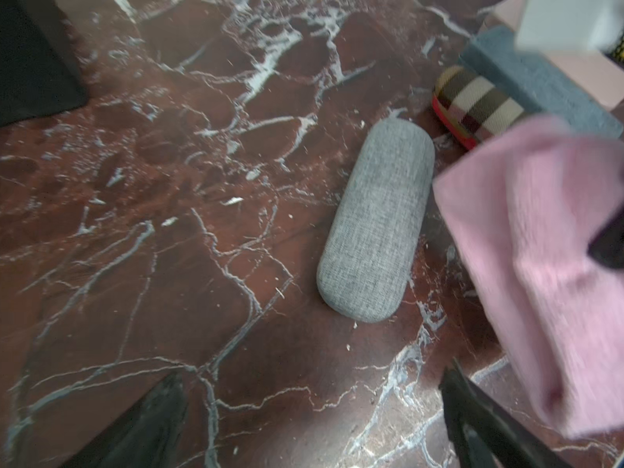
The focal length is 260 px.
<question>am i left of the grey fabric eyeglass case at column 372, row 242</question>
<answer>yes</answer>
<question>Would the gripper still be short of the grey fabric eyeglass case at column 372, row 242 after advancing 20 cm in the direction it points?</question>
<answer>no</answer>
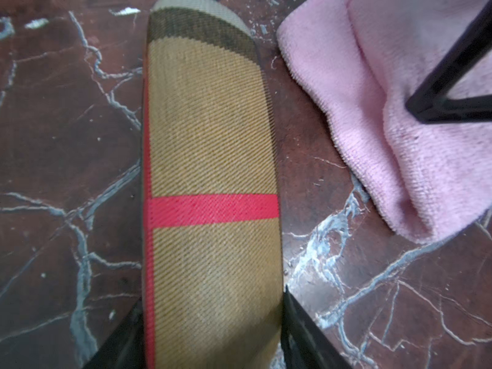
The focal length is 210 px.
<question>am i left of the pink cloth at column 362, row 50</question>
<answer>yes</answer>
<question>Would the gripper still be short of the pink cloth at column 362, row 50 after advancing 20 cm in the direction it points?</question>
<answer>no</answer>
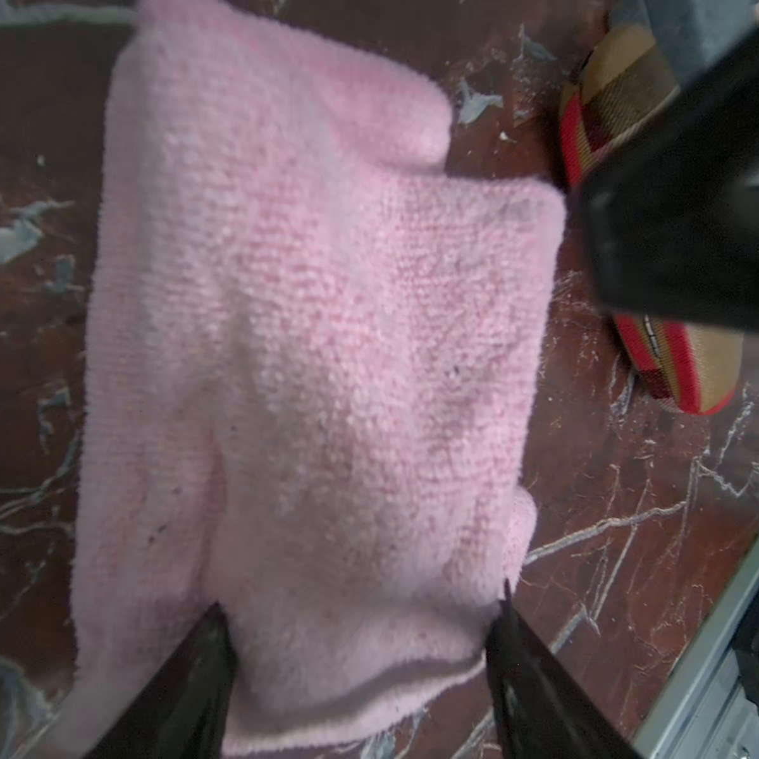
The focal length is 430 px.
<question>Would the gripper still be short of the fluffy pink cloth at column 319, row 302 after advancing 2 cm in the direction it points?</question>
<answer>no</answer>
